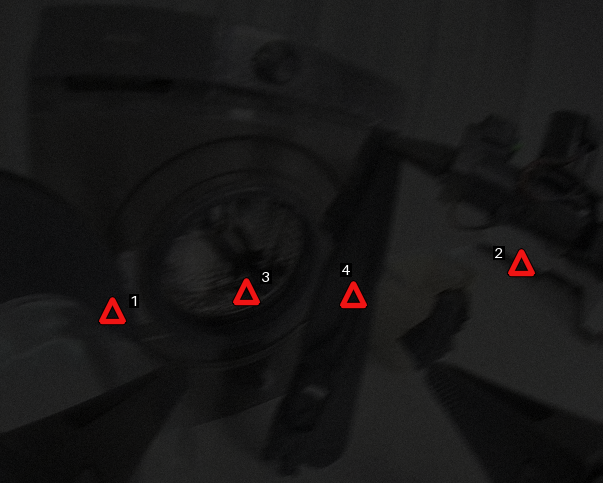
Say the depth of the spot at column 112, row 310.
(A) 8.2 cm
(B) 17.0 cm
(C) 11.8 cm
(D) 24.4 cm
(D) 24.4 cm
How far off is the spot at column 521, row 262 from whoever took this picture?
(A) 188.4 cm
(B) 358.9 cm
(A) 188.4 cm
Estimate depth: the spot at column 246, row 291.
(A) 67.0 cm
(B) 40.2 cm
(A) 67.0 cm
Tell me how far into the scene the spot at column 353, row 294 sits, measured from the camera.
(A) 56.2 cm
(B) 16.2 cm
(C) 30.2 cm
(C) 30.2 cm
